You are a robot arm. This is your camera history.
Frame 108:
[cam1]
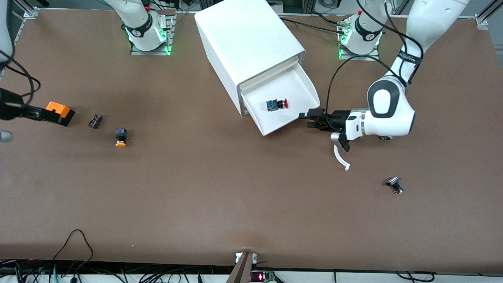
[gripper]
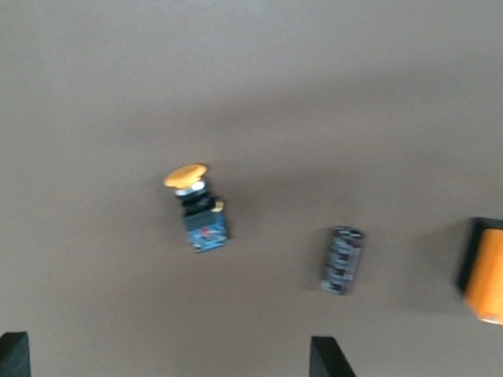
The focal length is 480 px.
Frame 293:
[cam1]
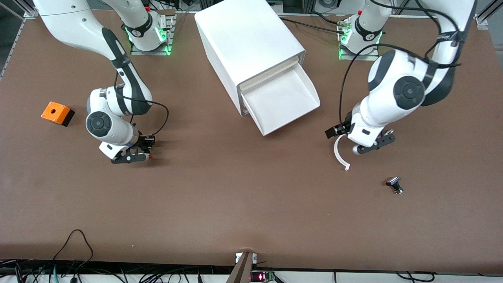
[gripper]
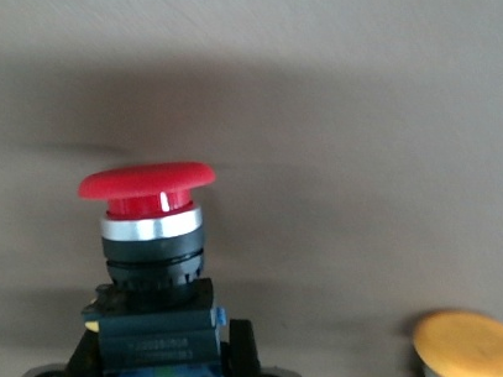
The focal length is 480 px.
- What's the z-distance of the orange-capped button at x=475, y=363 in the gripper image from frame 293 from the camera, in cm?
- 17.0 cm
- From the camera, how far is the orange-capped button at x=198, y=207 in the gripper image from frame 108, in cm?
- 44.7 cm
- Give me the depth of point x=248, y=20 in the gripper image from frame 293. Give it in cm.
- 15.2 cm
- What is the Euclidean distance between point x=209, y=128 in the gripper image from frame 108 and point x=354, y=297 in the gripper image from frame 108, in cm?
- 23.0 cm
